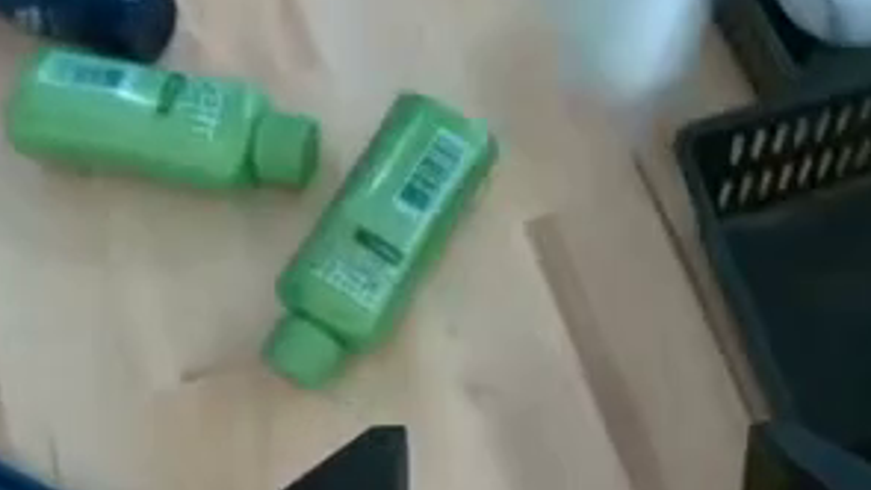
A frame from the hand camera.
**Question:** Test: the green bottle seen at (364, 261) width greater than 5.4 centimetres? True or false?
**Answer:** False

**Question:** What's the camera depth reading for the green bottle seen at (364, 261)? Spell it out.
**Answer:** Twenty-nine centimetres

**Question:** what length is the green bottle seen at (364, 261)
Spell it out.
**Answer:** Ten centimetres

